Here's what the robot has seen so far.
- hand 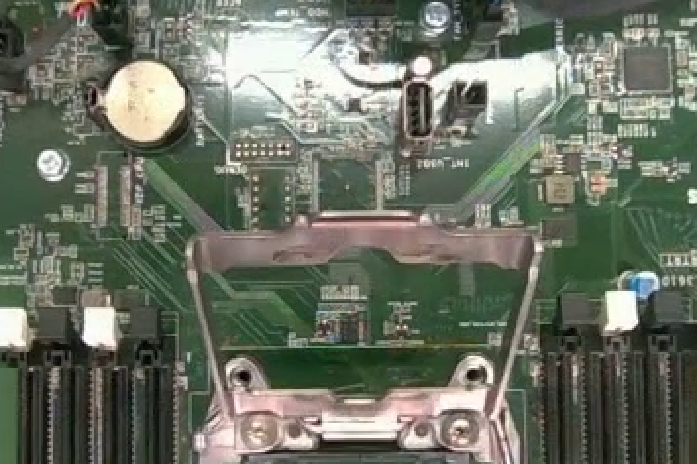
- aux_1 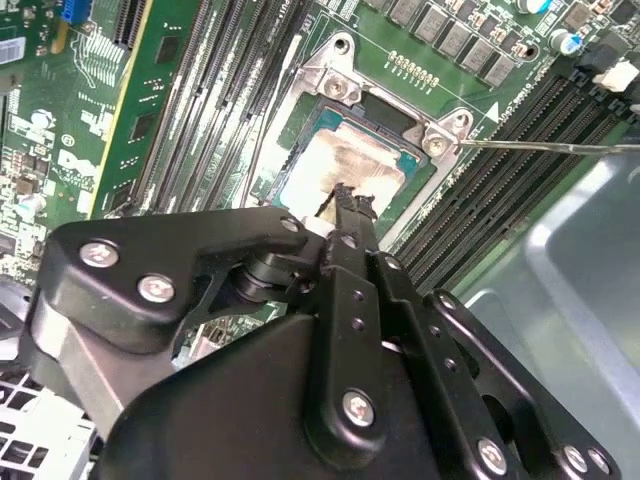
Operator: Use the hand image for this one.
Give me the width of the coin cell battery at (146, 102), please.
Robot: Approximately 2.2 cm.
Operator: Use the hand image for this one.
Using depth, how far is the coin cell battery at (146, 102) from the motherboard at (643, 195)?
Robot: Approximately 12.2 cm.
